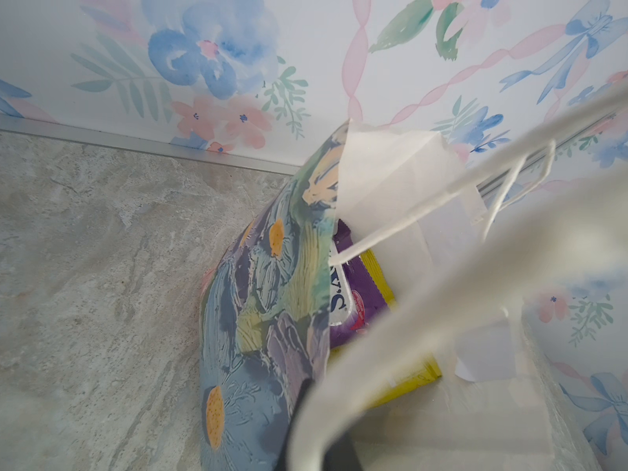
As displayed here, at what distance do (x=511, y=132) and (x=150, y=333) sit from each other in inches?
31.81

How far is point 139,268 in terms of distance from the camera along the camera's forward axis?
1.016ft

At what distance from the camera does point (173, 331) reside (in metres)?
0.297

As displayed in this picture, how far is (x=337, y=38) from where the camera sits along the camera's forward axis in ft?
1.166

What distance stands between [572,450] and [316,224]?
81.5 centimetres

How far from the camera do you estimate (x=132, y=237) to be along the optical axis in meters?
0.321

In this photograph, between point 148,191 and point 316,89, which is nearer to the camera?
point 148,191

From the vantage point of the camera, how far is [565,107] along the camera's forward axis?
0.591m

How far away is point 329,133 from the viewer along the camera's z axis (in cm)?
48.8

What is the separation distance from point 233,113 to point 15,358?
1.157 feet

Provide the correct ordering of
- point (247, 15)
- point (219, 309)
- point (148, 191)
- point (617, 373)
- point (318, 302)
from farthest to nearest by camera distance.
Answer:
1. point (617, 373)
2. point (148, 191)
3. point (247, 15)
4. point (219, 309)
5. point (318, 302)

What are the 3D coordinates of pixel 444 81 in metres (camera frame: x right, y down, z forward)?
(0.227, -0.249, 0.455)

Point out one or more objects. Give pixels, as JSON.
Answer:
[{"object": "purple pouch", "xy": [357, 293]}, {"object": "yellow pouch", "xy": [406, 383]}]

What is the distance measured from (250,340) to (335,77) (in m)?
0.384

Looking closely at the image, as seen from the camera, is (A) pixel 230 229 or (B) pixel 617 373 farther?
(B) pixel 617 373

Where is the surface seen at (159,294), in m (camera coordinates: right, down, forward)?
(-0.178, 0.064, 0.308)

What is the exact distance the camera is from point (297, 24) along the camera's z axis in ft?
1.081

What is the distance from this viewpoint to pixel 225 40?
32.5 cm
